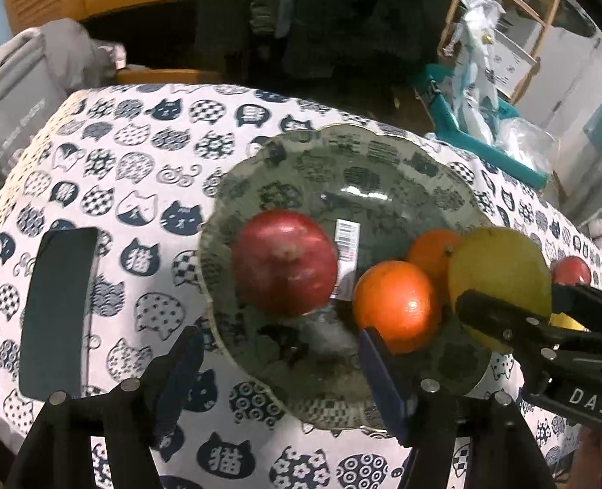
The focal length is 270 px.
Query: Tell me the distance between the camera and the surface at (x=417, y=192).
Result: around 25.9 centimeters
Query: Between the surface at (x=255, y=178) and the surface at (x=128, y=284), which is at greater depth?
Result: the surface at (x=255, y=178)
Query: quick q: the surface at (x=478, y=294) farther from cam than the surface at (x=505, y=319)?
Result: yes
Query: Answer this for the image: the surface at (x=156, y=141) closer to the camera than the surface at (x=239, y=272)?
Result: no
Query: I'd like to know the distance between the surface at (x=478, y=294) and the surface at (x=505, y=319).
Result: around 2.2 centimeters
